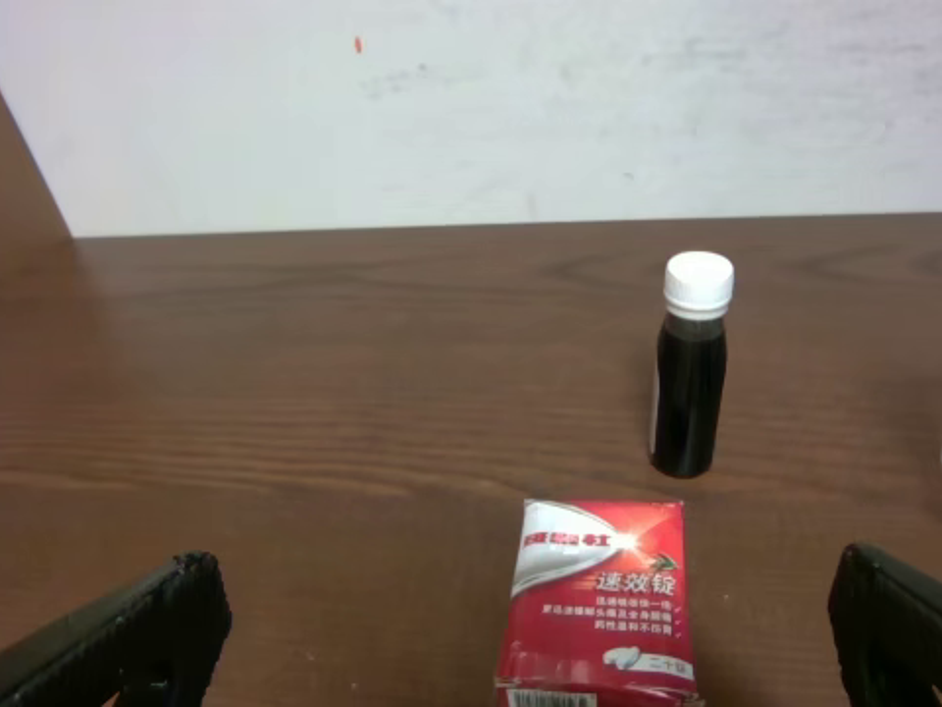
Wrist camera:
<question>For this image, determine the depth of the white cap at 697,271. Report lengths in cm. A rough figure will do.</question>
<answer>27 cm</answer>
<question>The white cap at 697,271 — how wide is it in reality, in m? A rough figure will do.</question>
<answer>0.03 m</answer>
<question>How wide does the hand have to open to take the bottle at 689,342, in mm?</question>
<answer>31 mm</answer>
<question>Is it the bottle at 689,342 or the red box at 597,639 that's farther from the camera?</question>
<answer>The bottle</answer>
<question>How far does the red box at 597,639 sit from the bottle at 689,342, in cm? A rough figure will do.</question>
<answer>14 cm</answer>
